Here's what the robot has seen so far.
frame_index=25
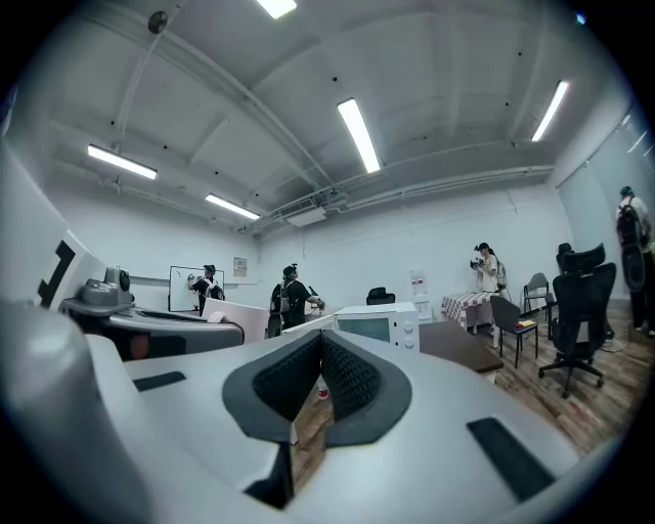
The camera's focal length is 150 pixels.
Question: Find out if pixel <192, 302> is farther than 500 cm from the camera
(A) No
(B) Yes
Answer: (A) No

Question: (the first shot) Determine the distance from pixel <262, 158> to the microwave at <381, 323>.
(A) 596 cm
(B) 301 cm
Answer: (B) 301 cm

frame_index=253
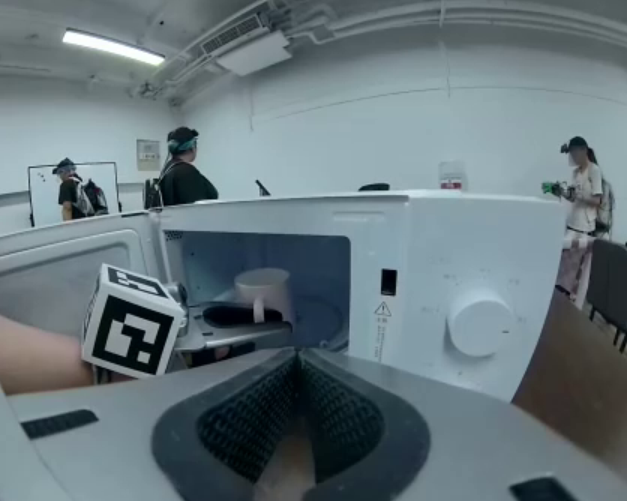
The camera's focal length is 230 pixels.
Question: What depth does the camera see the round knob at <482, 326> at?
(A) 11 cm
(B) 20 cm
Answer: (A) 11 cm

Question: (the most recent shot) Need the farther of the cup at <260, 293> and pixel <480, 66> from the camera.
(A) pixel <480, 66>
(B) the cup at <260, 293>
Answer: (A) pixel <480, 66>

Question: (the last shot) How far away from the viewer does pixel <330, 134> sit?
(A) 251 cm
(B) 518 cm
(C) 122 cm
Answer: (A) 251 cm

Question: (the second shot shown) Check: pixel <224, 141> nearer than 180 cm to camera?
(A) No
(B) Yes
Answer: (A) No

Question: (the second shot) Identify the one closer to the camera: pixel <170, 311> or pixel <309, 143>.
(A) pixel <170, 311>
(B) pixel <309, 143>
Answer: (A) pixel <170, 311>

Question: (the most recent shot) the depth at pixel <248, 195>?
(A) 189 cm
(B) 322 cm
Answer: (B) 322 cm

